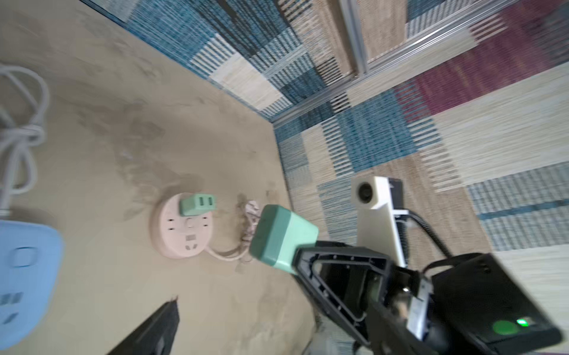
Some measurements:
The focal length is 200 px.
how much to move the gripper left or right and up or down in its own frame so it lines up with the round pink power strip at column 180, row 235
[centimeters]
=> Go 15.2 centimeters left and 14.4 centimeters down.
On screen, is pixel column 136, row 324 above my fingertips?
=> No.
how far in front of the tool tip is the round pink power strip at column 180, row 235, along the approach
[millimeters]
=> About 183 millimeters.
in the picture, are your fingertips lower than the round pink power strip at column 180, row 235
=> Yes.
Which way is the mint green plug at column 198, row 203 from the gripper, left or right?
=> Left.
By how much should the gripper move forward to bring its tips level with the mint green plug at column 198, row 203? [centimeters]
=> About 20.9 centimeters, forward only.
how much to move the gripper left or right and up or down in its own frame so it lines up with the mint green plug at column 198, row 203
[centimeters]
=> Shift 12.6 centimeters left and 10.4 centimeters down.
